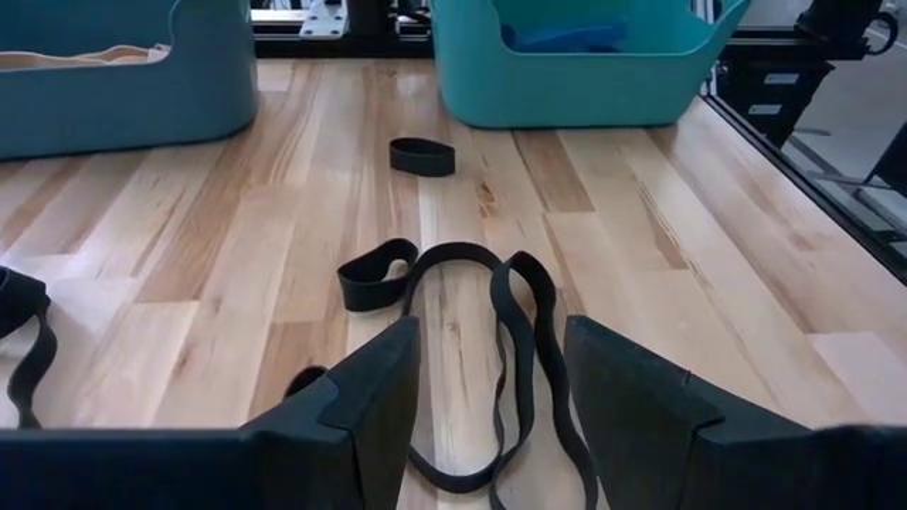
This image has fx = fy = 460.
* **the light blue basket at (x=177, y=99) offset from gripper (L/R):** 22.9 centimetres to the left
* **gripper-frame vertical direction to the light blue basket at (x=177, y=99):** up
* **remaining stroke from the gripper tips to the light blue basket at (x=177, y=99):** 27.9 centimetres
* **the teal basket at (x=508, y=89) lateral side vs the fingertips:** right
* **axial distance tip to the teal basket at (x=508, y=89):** 32.0 centimetres
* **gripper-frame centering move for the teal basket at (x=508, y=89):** 3.2 centimetres to the right, then 5.8 centimetres up
